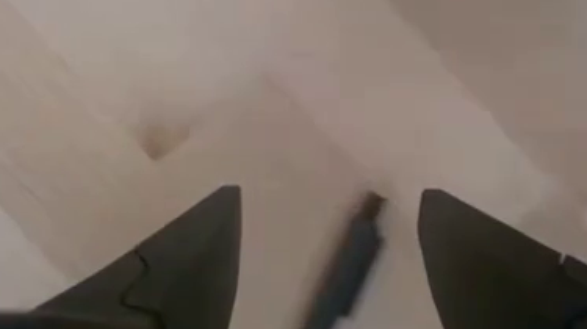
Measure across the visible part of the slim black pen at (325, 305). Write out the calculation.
Actual size: about 1.4 cm
Opposite edges: (313, 299), (348, 316)
Size in pixels = sqrt((348 - 313)^2 + (316 - 299)^2) = 39 px
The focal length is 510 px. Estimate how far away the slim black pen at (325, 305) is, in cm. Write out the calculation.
Distance from the camera = focal length * actual size / size in pixels = 510 * 1.4 / 39 = 18.3 cm
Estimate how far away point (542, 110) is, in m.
0.184
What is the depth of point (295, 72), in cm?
18.0
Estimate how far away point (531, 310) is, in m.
0.064
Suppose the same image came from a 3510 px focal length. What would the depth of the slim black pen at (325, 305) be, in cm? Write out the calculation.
Distance from the camera = focal length * actual size / size in pixels = 3510 * 1.4 / 39 = 126.0 cm
